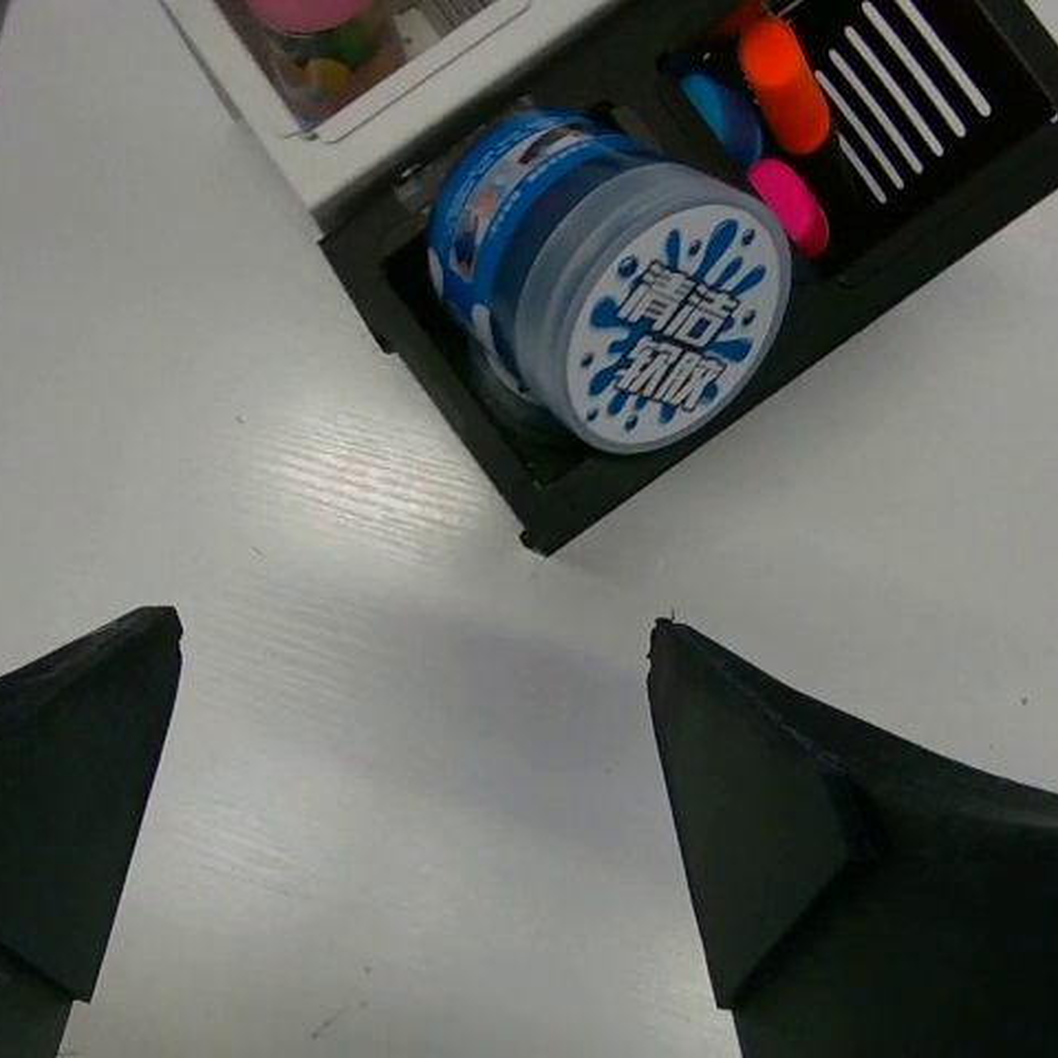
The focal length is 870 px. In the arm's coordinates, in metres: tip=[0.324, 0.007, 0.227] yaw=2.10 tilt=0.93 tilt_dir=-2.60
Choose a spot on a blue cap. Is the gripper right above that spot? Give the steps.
Blue cap: at (715, 111)
Where the gripper would land: (443, 598)
Error right in the image ≈ 0.080 m
Error up in the image ≈ 0.141 m
Image right, in the arm's axes = (cos(yaw), sin(yaw)) = (cos(2.10), sin(2.10)) = (-0.505, 0.863)
Image up, in the arm's axes = (-sin(yaw), cos(yaw)) = (-0.863, -0.505)
Move = error right · image right + error up · image up = 0.080 · (-0.505, 0.863) + 0.141 · (-0.863, -0.505) = (-0.162, -0.002) m
Target = tip + move = (0.324, 0.007) + (-0.162, -0.002) = (0.162, 0.005) m
Length of the move = √((-0.162)² + (-0.002)²) = 0.162 m
Lined up (within 0.02 m)? 0.162 ≥ 0.02, so no
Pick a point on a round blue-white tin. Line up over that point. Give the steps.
Round blue-white tin: at (631, 309)
Where the gripper would land: (443, 598)
Error right in the image ≈ 0.045 m
Error up in the image ≈ 0.067 m
Image right, in the arm's axes = (cos(yaw), sin(yaw)) = (cos(2.10), sin(2.10)) = (-0.505, 0.863)
Image up, in the arm's axes = (-sin(yaw), cos(yaw)) = (-0.863, -0.505)
Move = error right · image right + error up · image up = 0.045 · (-0.505, 0.863) + 0.067 · (-0.863, -0.505) = (-0.081, 0.005) m
Target = tip + move = (0.324, 0.007) + (-0.081, 0.005) = (0.243, 0.012) m
Length of the move = √((-0.081)² + 0.005²) = 0.081 m
Lined up already (within 0.02 m)? 0.081 ≥ 0.02, so no
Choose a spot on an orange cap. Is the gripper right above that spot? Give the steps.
Orange cap: at (779, 76)
Where the gripper would land: (443, 598)
Error right in the image ≈ 0.097 m
Error up in the image ≈ 0.150 m
Image right, in the arm's axes = (cos(yaw), sin(yaw)) = (cos(2.10), sin(2.10)) = (-0.505, 0.863)
Image up, in the arm's axes = (-sin(yaw), cos(yaw)) = (-0.863, -0.505)
Move = error right · image right + error up · image up = 0.097 · (-0.505, 0.863) + 0.150 · (-0.863, -0.505) = (-0.178, 0.008) m
Target = tip + move = (0.324, 0.007) + (-0.178, 0.008) = (0.146, 0.015) m
Length of the move = √((-0.178)² + 0.008²) = 0.178 m
Lined up (within 0.02 m)? 0.178 ≥ 0.02, so no
